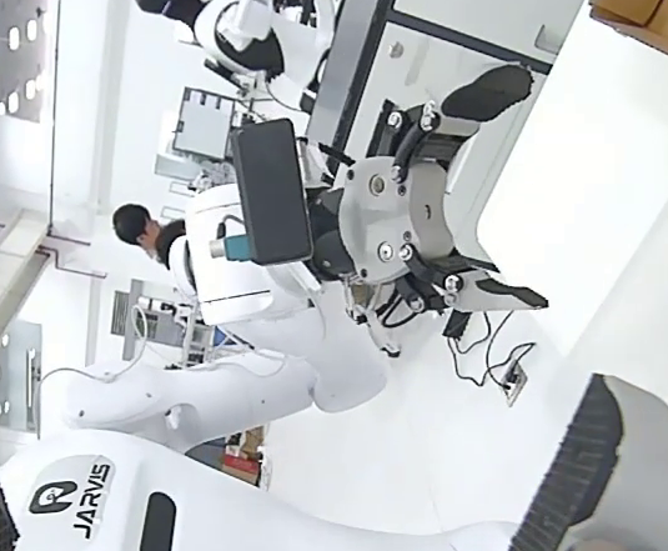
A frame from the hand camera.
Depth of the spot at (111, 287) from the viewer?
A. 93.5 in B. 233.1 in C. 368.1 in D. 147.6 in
B
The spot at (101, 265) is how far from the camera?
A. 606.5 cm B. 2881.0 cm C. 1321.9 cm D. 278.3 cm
A
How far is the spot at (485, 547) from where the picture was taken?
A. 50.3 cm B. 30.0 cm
A
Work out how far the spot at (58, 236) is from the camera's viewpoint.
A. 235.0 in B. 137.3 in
A
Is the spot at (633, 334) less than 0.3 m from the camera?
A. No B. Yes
A
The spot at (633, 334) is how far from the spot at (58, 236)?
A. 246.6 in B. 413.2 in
A
